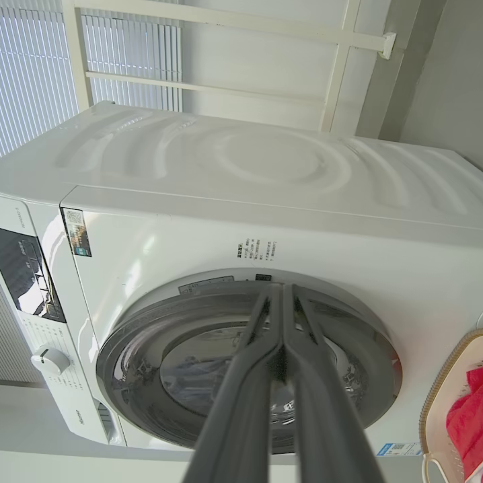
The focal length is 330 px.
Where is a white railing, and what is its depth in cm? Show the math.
Position in the image: (342, 36)
Opposite edges: (70, 64), (345, 64)
Span in the image = 345 − 70 = 275 px
Physical span ≈ 88.4 cm
Depth = focal length × physical span ÷ span in the image = 330 × 88.4 ÷ 275 = 106.1 cm
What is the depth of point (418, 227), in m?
0.430
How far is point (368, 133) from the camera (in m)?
1.159
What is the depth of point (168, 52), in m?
1.114
